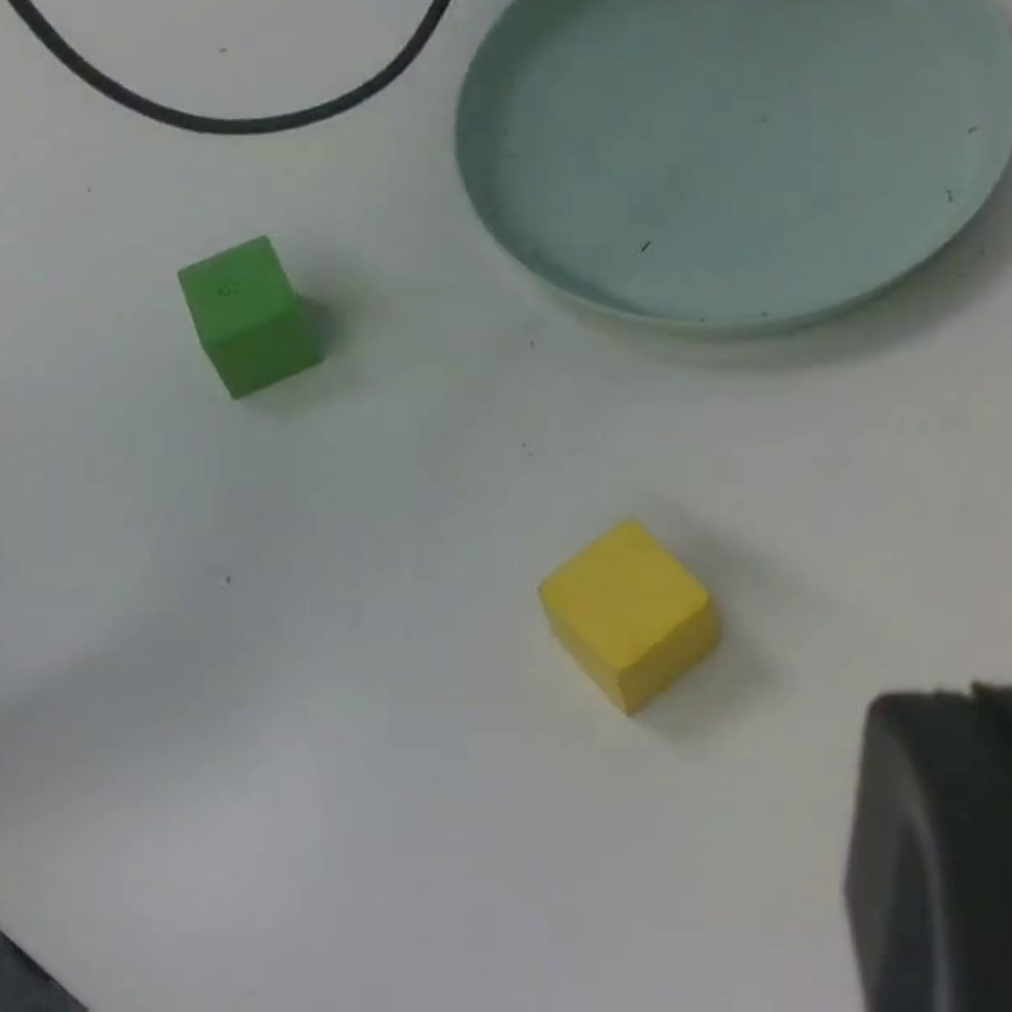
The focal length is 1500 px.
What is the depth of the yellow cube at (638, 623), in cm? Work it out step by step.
Real size ≈ 4.4 cm
Edges: (580, 551), (680, 674)
Apparent size = √((680 − 580)² + (674 − 551)²) = 159 px
Depth = focal length × real size ÷ apparent size = 1500 × 4.4 ÷ 159 = 41.5 cm
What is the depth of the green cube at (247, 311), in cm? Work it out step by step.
Real size ≈ 4.7 cm
Edges: (222, 253), (278, 380)
Apparent size = √((278 − 222)² + (380 − 253)²) = 139 px
Depth = focal length × real size ÷ apparent size = 1500 × 4.7 ÷ 139 = 50.7 cm
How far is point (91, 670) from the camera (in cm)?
48.3
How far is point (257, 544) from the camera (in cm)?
49.2
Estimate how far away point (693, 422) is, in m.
0.475
